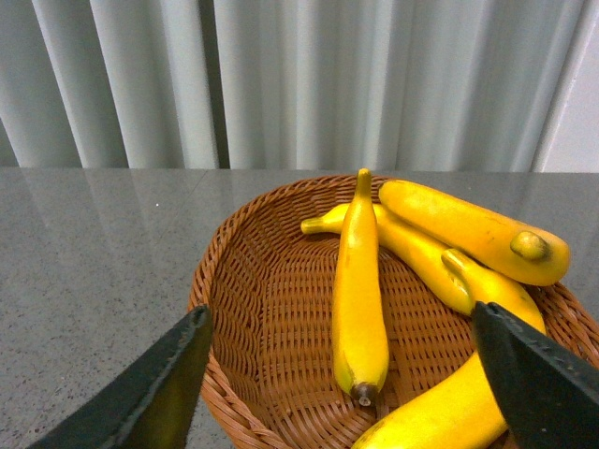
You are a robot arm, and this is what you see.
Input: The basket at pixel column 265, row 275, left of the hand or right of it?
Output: left
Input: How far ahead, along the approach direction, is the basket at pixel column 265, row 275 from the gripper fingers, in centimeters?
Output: 20.7cm
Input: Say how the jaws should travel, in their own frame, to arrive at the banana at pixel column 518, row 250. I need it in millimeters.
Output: 111mm right; 42mm down; 94mm forward
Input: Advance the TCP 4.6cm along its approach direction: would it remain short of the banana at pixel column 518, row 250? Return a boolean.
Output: true
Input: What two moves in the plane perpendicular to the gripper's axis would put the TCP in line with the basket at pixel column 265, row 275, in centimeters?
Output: 4.2cm left; 14.4cm down
